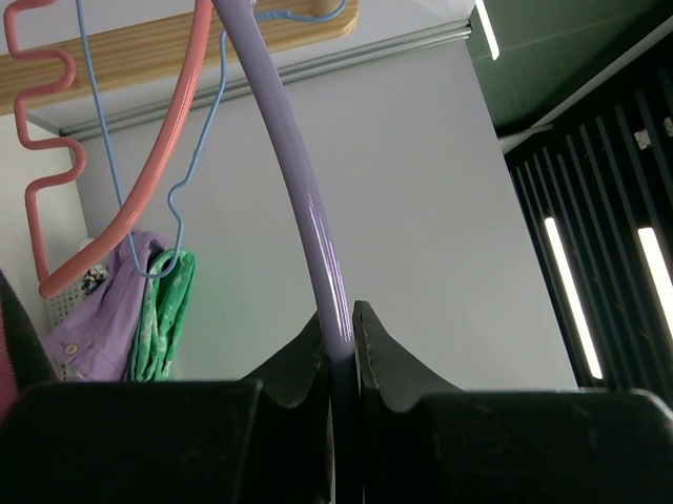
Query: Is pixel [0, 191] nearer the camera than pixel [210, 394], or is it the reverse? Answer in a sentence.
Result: Pixel [210, 394] is the nearer one.
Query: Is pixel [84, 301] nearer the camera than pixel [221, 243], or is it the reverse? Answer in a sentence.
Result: Pixel [84, 301] is the nearer one.
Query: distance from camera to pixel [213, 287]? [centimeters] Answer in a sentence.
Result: It's roughly 92 cm from the lens.
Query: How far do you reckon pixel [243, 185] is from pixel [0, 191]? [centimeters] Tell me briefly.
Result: Best guess: 43 cm.
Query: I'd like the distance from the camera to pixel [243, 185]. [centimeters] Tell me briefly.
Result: Estimated at 94 cm.
